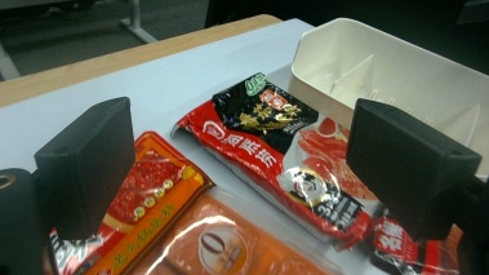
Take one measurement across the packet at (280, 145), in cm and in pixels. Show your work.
Physical span ≈ 18.5 cm
Opposite edges: (214, 96), (369, 211)
Span in the image = √((369 - 214)² + (211 - 96)²) = 193 px
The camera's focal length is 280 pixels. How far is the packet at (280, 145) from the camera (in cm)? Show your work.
Distance = focal length · physical span / span in the image = 280 · 18.5 / 193 = 26.8 cm
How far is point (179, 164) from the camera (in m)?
0.263
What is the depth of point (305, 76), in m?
0.399
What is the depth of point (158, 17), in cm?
200.3
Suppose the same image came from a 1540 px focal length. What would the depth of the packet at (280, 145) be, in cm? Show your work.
Distance = focal length · physical span / span in the image = 1540 · 18.5 / 193 = 147.6 cm
